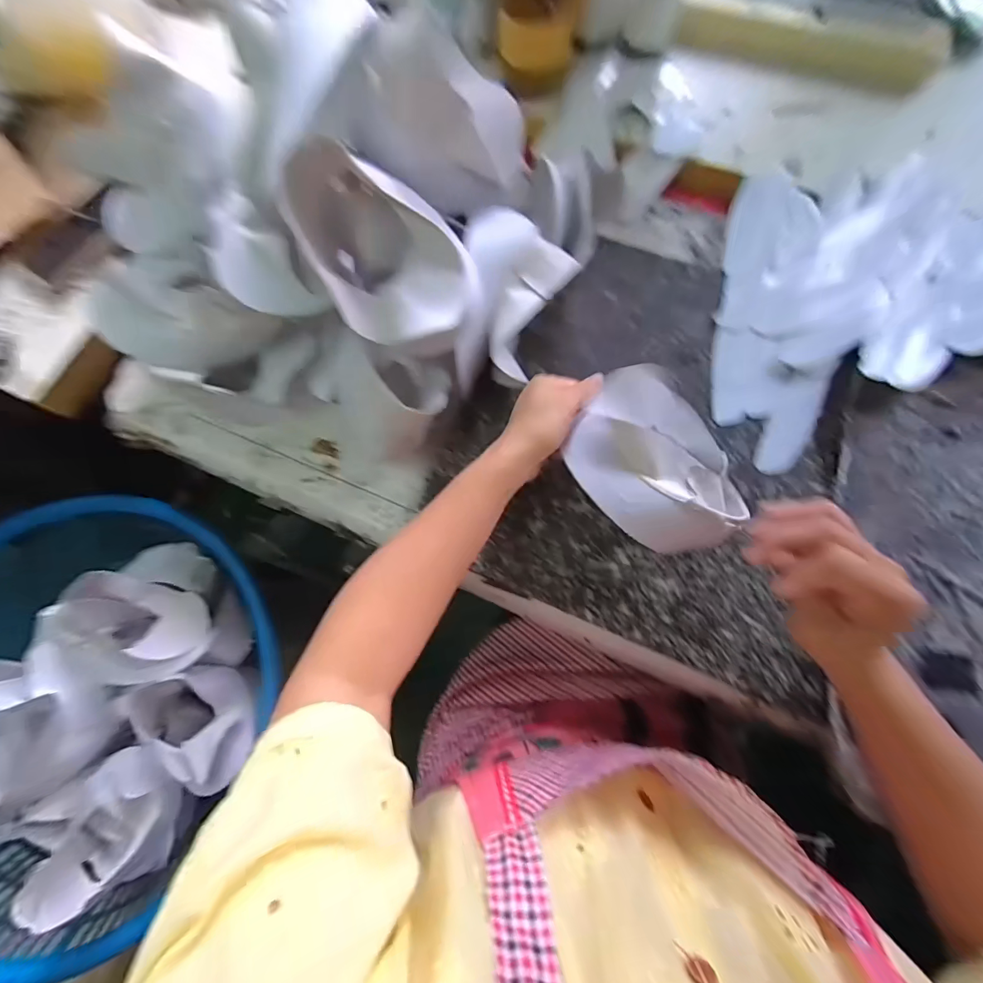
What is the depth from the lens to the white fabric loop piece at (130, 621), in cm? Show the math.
Edges: (48, 631), (212, 631)
True span across the line of sight ≈ 19.2 cm
Span in the image = 212 - 48 = 164 px
Focal length ≈ 430 px
Depth = focal length · true span / span in the image = 430 · 19.2 / 164 = 50.3 cm
